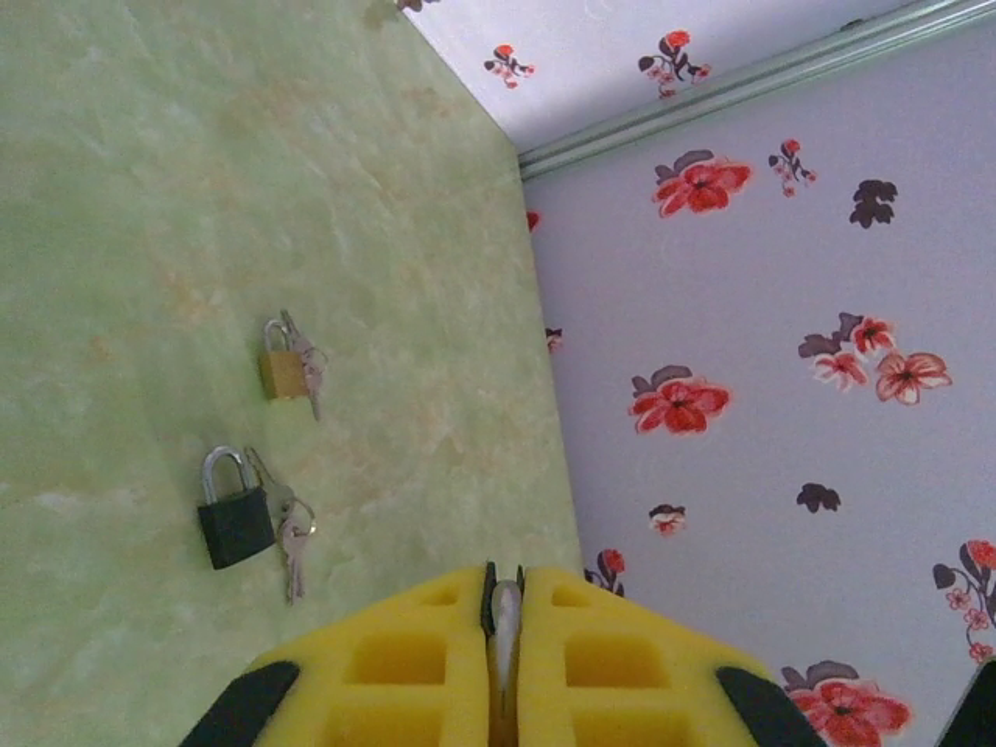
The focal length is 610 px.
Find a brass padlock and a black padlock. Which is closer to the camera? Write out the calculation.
Brass padlock: pixel (282, 366), depth ≈ 31.7 cm
Black padlock: pixel (237, 525), depth ≈ 26.5 cm
Depths: 26.5 < 31.7
Closer to the camera: black padlock
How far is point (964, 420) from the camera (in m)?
0.622
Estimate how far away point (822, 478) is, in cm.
66.7
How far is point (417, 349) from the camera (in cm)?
46.7
